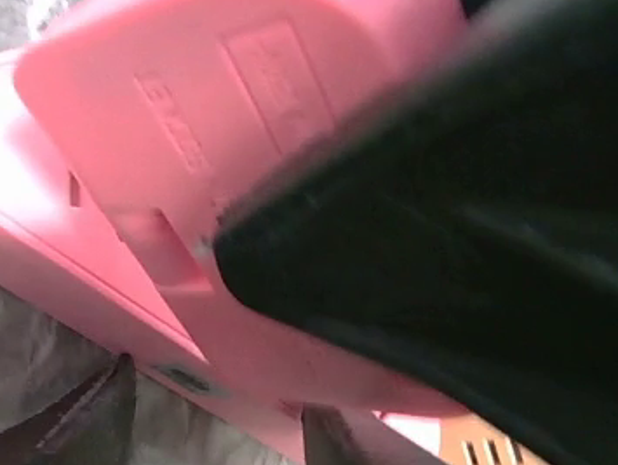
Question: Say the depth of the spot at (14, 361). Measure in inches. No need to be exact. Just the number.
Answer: 5

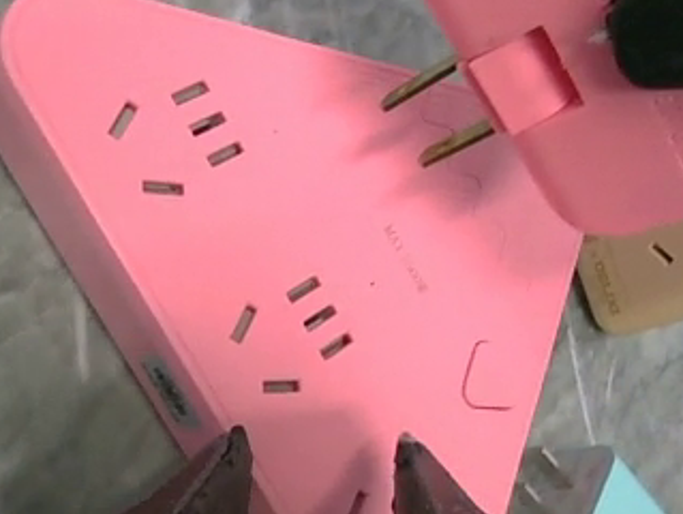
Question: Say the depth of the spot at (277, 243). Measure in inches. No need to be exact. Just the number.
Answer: 6

